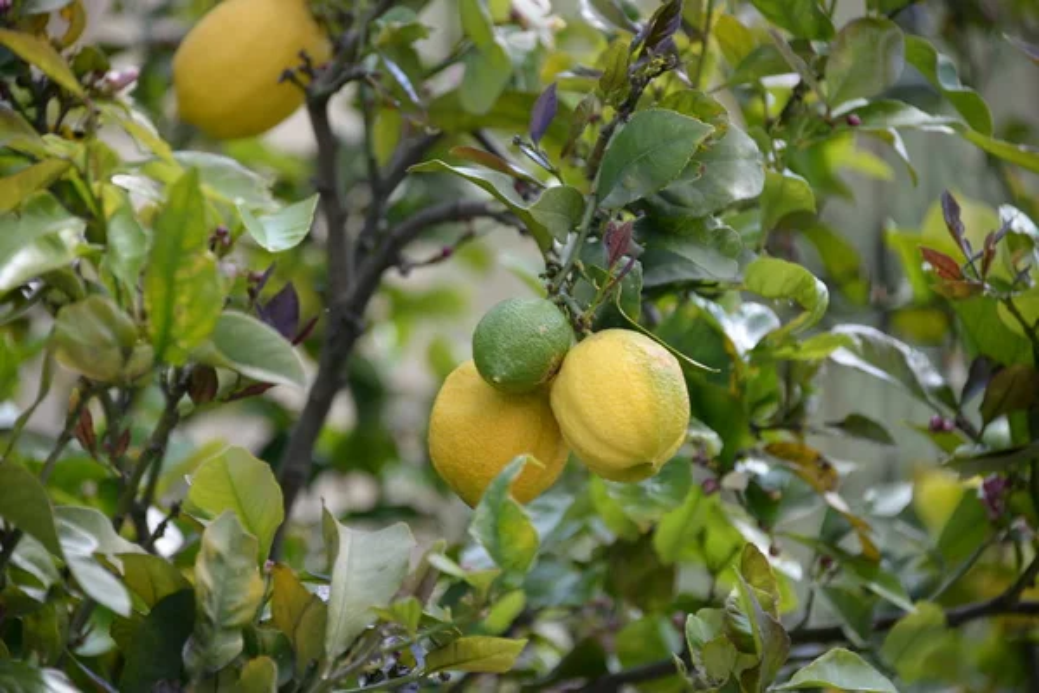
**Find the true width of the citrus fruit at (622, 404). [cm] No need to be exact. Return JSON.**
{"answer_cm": 6}

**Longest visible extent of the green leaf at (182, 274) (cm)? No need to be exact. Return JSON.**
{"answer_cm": 8}

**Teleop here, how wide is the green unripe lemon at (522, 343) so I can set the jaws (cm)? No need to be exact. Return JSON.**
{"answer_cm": 4}

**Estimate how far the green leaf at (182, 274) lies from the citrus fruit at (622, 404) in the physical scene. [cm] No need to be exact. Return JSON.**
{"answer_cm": 21}

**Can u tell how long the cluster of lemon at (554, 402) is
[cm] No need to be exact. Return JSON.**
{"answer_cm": 12}

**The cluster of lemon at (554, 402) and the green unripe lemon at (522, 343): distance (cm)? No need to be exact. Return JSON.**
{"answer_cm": 4}

